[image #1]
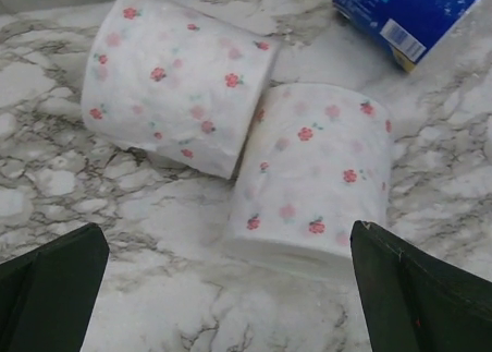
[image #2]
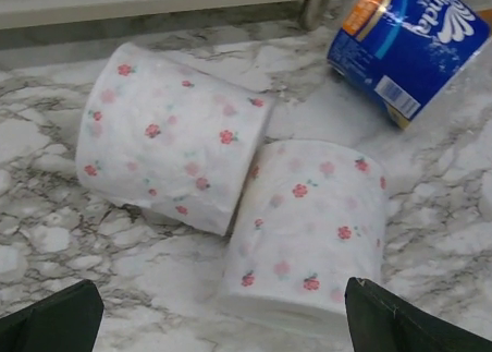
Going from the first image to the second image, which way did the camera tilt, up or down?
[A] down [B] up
B

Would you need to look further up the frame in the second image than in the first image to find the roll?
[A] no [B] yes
A

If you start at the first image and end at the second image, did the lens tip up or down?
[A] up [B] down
A

